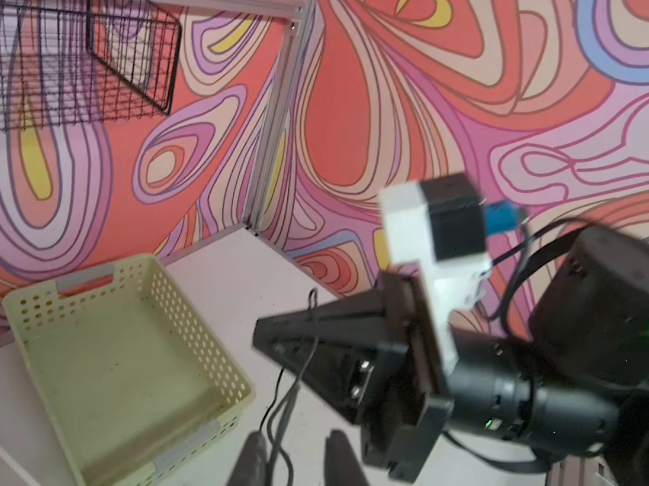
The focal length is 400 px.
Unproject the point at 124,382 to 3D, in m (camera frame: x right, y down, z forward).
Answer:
(-0.281, 0.183, 0.542)

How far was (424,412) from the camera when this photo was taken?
0.20 metres

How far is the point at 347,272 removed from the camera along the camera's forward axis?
2.895ft

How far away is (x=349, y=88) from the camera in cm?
73.8

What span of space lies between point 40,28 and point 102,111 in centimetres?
12.3

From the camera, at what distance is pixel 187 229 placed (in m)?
0.81

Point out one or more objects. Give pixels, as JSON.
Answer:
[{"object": "black cable", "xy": [286, 408]}]

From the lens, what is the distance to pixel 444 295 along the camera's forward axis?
7.92 inches

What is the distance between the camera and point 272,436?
22.13 inches

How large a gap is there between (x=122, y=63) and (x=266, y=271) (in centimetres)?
44.5

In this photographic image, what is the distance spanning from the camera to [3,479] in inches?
15.04

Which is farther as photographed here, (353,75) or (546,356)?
(353,75)

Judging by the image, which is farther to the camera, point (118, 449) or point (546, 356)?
point (118, 449)

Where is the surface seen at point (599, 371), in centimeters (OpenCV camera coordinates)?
(13.6, 5.9, 21.1)

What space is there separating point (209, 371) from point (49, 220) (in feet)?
1.02

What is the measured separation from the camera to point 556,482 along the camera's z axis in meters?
0.67

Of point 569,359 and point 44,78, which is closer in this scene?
point 569,359

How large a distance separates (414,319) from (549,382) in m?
0.08
